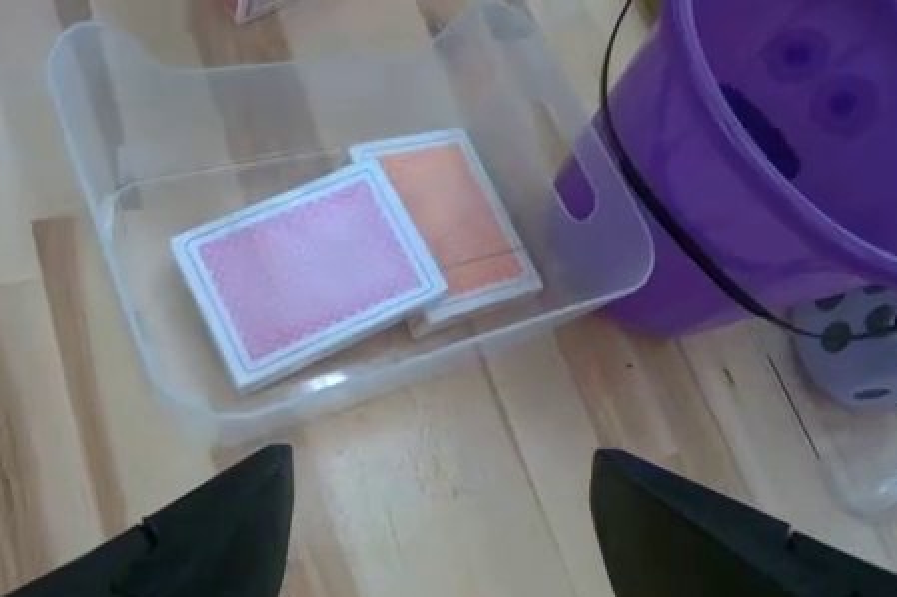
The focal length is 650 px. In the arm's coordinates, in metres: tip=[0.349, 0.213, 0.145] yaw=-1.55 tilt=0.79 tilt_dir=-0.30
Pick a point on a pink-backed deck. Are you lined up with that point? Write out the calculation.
Pink-backed deck: pixel (304, 270)
Where the gripper would land if lowered vertically: (285, 556)
Offset right in the image: about -0.005 m, ignoring height (the point only appears right of the landing spot because of the viewpoint)
Offset up in the image: about 0.104 m
Image right, in the arm's axes = (cos(yaw), sin(yaw)) = (cos(-1.55), sin(-1.55)) = (0.021, -1.000)
Image up, in the arm's axes = (-sin(yaw), cos(yaw)) = (1.000, 0.021)
Move = offset right * image right + offset up * image up = -0.005 * (0.021, -1.000) + 0.104 * (1.000, 0.021) = (0.104, 0.007) m
Goal = tip + move = (0.349, 0.213) + (0.104, 0.007) = (0.453, 0.220) m
Distance to move = sqrt(0.104^2 + 0.007^2) = 0.104 m
Lined up (within 0.02 m)? 0.104 >= 0.02, so no
